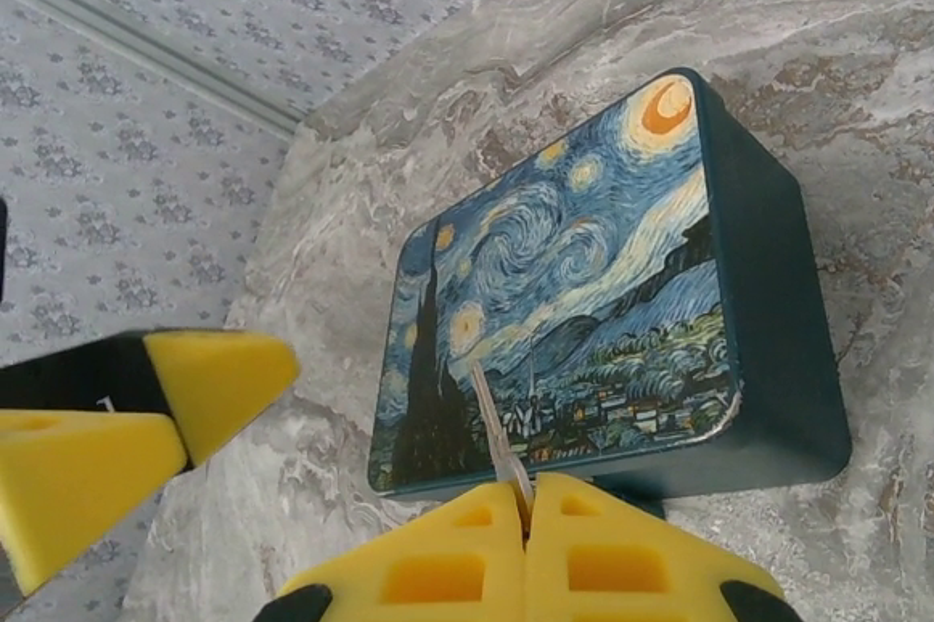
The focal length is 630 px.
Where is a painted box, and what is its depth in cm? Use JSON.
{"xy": [627, 282], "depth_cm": 19.5}
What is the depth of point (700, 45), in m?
0.32
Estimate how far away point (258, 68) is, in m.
0.81
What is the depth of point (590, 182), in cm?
22.6
